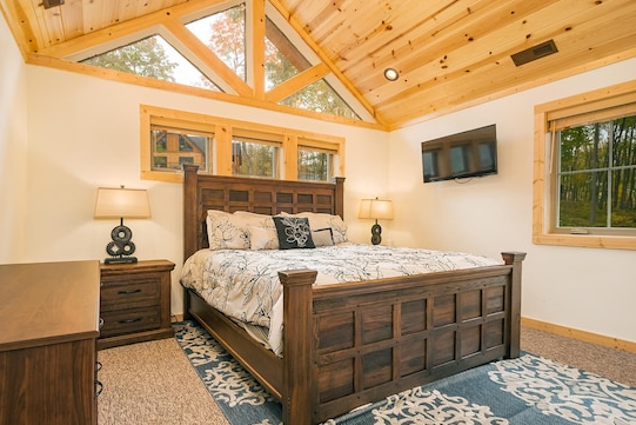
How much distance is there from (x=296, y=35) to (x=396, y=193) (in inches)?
103

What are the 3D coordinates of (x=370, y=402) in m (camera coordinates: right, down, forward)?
(0.30, 1.08, 1.97)

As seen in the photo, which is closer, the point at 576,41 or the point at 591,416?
the point at 591,416

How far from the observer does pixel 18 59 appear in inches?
103

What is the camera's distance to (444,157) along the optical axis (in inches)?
169

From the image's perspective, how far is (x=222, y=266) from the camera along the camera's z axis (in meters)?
2.59

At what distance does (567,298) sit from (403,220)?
213 cm

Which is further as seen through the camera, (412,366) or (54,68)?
(54,68)

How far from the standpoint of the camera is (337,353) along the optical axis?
1853mm

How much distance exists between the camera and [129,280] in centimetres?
287

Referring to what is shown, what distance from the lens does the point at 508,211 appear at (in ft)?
12.6

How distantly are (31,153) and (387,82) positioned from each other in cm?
406

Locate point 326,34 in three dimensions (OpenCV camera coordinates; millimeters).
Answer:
(94, -2277, 4417)

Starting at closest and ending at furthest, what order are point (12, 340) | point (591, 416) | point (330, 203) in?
point (12, 340) → point (591, 416) → point (330, 203)

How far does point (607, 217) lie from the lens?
10.8 feet

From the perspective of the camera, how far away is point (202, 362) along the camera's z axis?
2.53 m

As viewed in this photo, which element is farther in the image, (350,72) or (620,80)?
(350,72)

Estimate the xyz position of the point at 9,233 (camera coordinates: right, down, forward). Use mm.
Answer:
(-2249, 154, 2355)

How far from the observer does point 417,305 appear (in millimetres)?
2219

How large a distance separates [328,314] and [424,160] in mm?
3272

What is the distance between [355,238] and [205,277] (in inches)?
101

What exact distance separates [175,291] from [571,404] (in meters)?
3.36

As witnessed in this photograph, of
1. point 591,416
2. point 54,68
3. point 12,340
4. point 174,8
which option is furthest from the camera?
point 174,8
